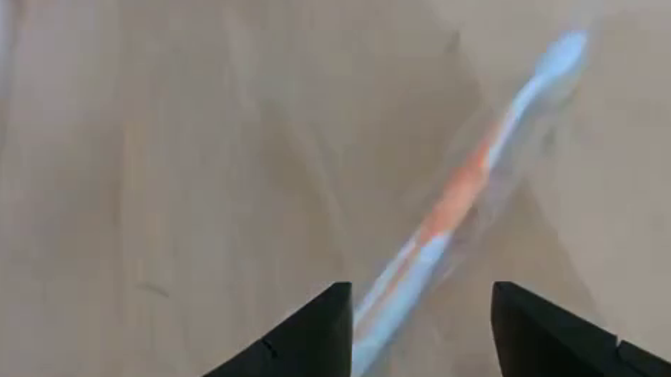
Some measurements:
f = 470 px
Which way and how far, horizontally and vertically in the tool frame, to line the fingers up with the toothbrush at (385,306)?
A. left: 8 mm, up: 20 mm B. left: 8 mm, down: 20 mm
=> B. left: 8 mm, down: 20 mm
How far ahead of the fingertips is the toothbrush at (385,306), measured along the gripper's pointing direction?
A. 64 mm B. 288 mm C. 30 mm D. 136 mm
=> C. 30 mm
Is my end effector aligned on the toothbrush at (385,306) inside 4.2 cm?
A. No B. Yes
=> B. Yes
